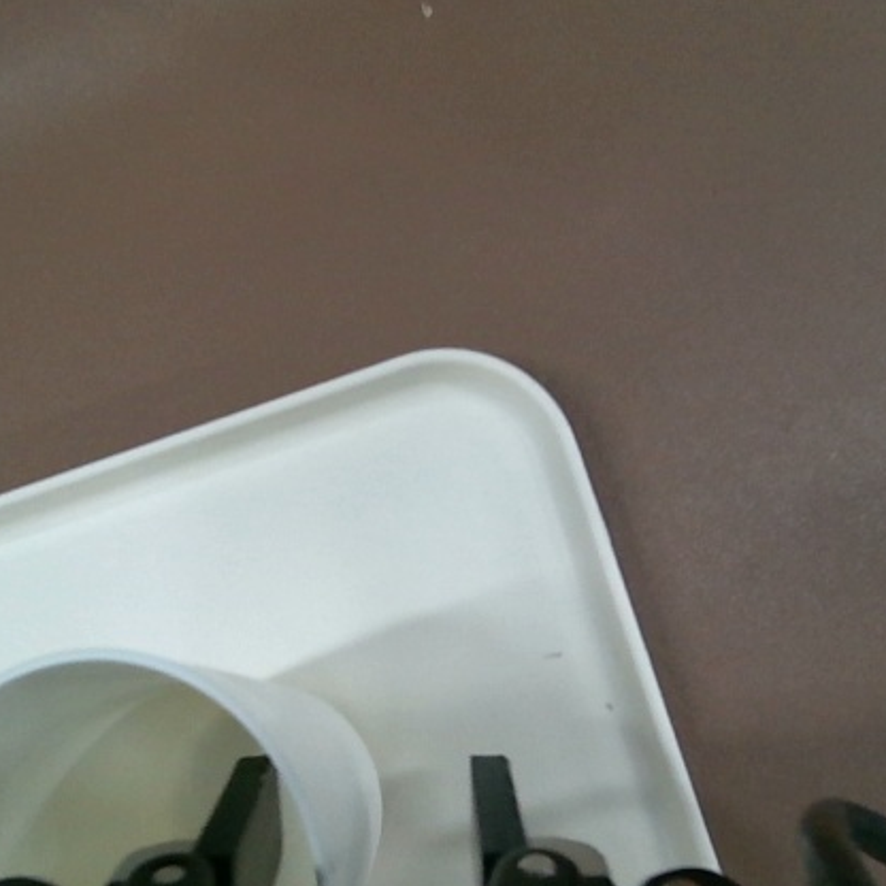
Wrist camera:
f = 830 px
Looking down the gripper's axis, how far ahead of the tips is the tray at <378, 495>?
0.051 m
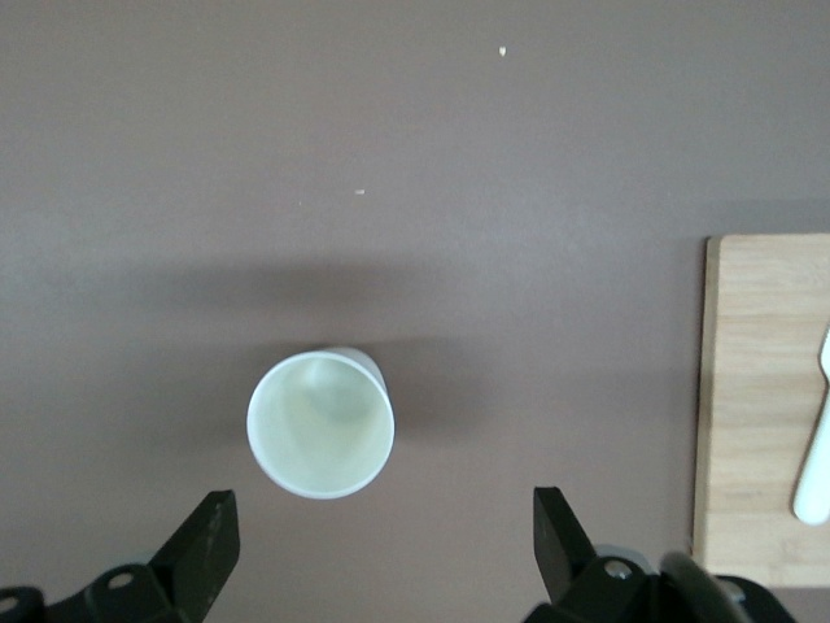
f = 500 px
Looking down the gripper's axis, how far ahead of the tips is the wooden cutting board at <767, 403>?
0.157 m
